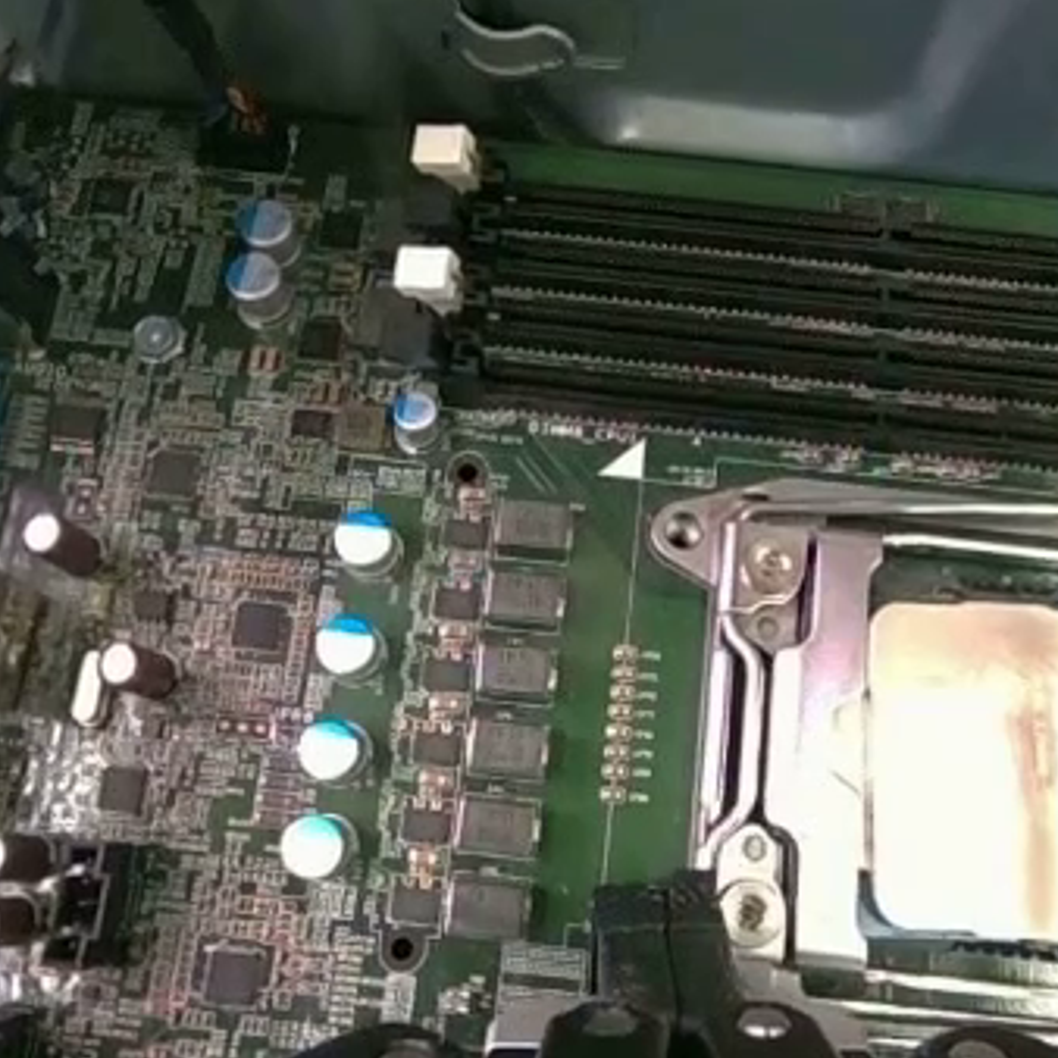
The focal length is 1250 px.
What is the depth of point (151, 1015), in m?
0.159
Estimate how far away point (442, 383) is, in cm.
18.3
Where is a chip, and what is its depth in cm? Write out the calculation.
Location: (489, 906)
Edge pixels: (449, 903), (527, 911)
Span in pixels = √((527 - 449)² + (911 - 903)²) = 78 px
Physical span ≈ 1.0 cm
Distance from the camera = focal length × physical span / span in pixels = 1250 × 1.0 / 78 = 16.0 cm
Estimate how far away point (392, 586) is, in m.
0.177
